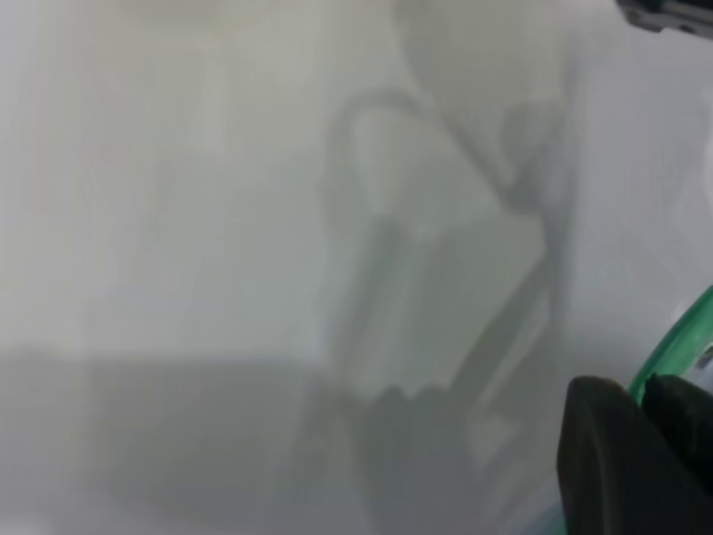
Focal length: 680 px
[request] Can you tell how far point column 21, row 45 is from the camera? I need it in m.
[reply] Approximately 0.173 m
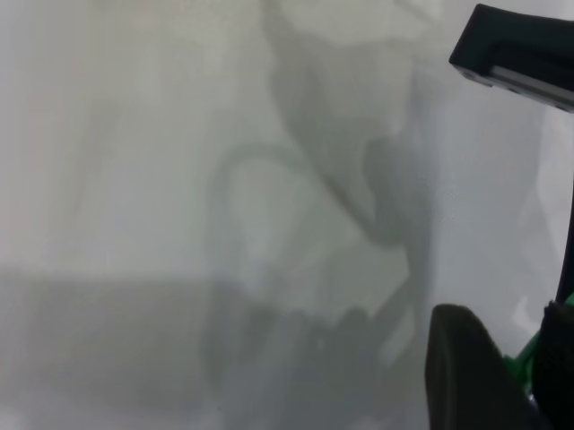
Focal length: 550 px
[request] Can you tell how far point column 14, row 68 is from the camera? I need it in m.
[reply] Approximately 0.175 m
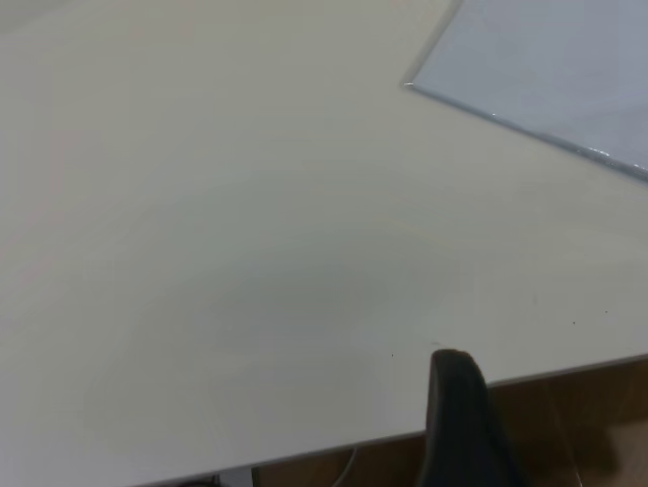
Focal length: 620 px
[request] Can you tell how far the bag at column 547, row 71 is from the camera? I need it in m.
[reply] Approximately 0.570 m
